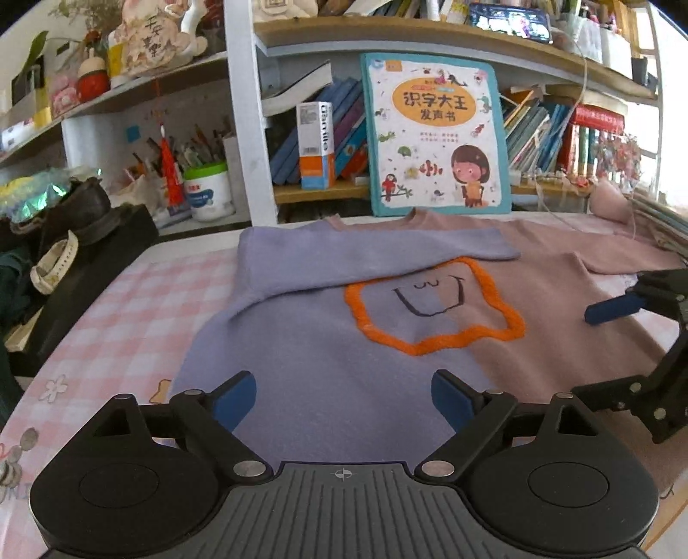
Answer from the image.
**Question:** Which of point [213, 132] or point [178, 85] is the shorter distance from the camera?
**Answer:** point [178, 85]

**Question:** For this image, determine the depth of point [370, 445].
**Answer:** approx. 5.8 inches

**Question:** How far is point [189, 170] from where the picture was taken?
**Answer:** approx. 20.3 inches

**Question:** Point [588, 187] — depth?
**Answer:** approx. 19.9 inches

